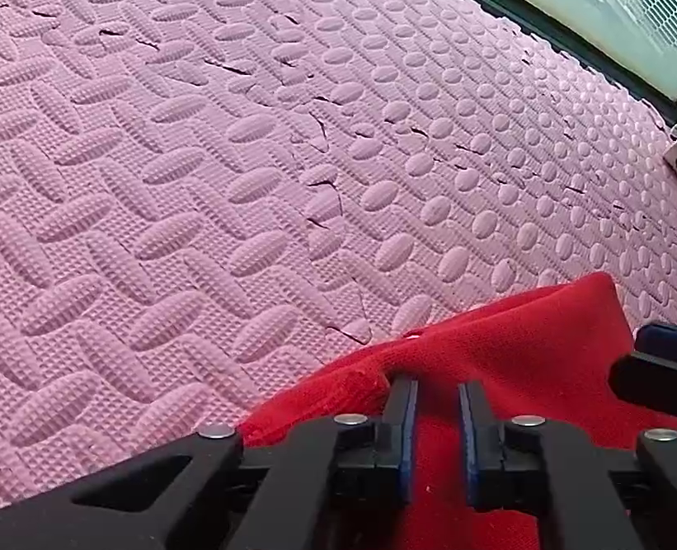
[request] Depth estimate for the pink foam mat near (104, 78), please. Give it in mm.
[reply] about 260 mm
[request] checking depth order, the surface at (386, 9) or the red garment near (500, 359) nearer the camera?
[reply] the red garment near (500, 359)
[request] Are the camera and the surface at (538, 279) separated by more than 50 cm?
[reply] no
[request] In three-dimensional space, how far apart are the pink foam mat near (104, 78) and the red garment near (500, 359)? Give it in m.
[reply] about 0.211 m
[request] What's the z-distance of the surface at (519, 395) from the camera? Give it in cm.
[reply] about 19.5 cm
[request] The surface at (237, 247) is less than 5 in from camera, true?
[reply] no
